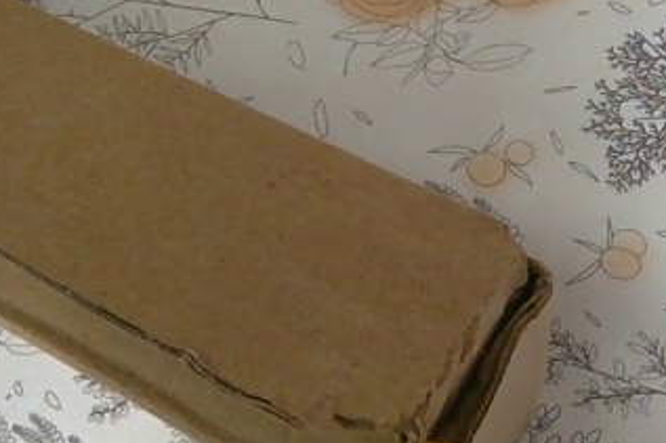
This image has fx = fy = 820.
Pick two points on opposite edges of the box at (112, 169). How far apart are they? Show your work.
Real size ≈ 4.4 cm
Edge pixels: (33, 340), (160, 68)
Size in the image = √((160 - 33)² + (340 - 68)²) = 300 px
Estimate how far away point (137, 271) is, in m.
0.101
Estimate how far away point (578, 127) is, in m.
0.246
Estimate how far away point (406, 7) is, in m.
0.267
